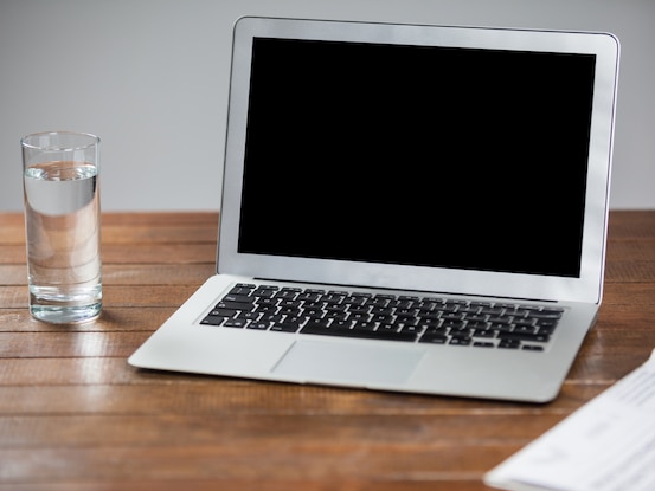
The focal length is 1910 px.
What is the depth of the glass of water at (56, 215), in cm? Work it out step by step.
Endpoints: (60, 131), (63, 323)
Actual size: about 14.6 cm
Apparent size = sqrt((63 - 60)^2 + (323 - 131)^2) = 192 px
Depth = focal length * actual size / apparent size = 1910 * 14.6 / 192 = 145.2 cm
